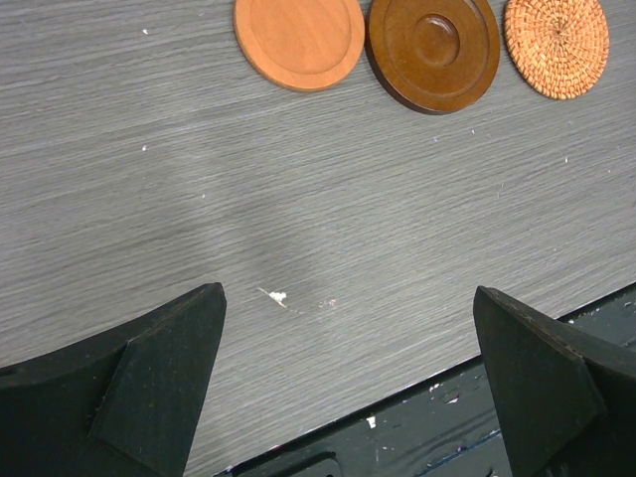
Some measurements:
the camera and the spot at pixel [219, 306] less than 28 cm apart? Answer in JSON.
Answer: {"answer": true}
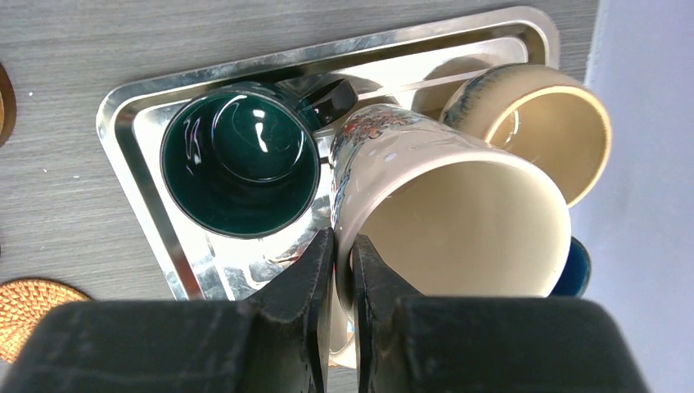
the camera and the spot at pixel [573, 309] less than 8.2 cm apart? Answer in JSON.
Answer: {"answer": true}
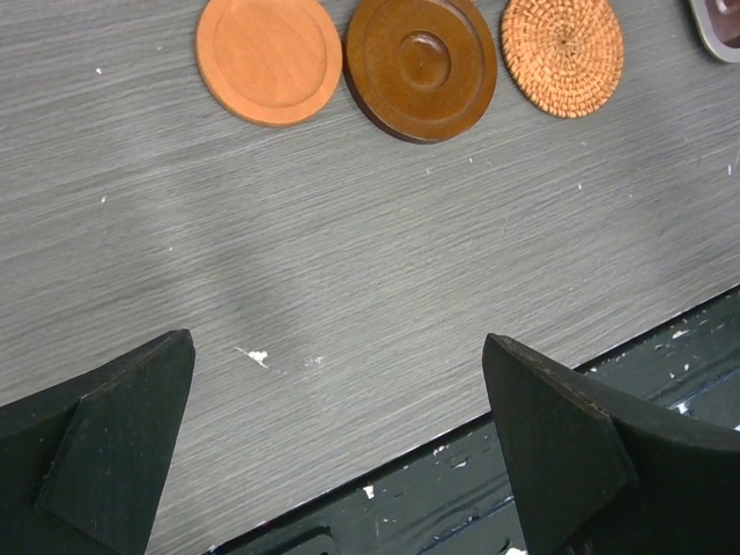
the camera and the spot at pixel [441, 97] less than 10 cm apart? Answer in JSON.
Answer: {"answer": false}
